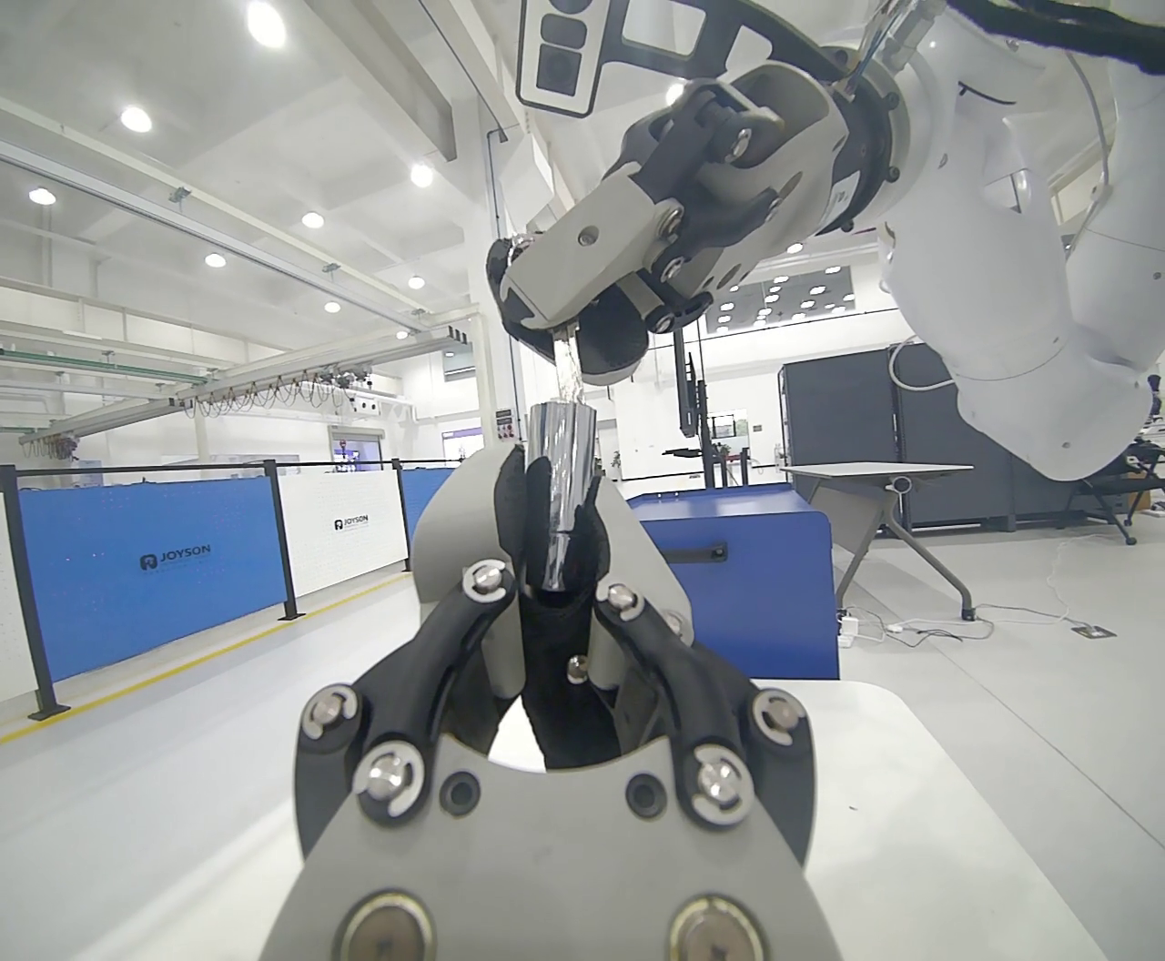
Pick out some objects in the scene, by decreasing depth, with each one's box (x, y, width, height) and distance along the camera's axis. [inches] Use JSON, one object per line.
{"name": "blue barrier panel", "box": [401, 468, 53, 75], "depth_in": 195.6}
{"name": "white barrier panel", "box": [279, 470, 129, 126], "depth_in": 153.5}
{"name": "dark gray cabinet", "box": [781, 344, 292, 182], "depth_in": 152.1}
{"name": "blue barrier panel", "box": [20, 477, 265, 204], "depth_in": 97.4}
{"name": "white folding table", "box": [784, 462, 191, 159], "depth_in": 90.8}
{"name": "blue box", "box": [630, 483, 209, 196], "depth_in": 23.8}
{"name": "white folding table", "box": [83, 681, 1022, 280], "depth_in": 11.1}

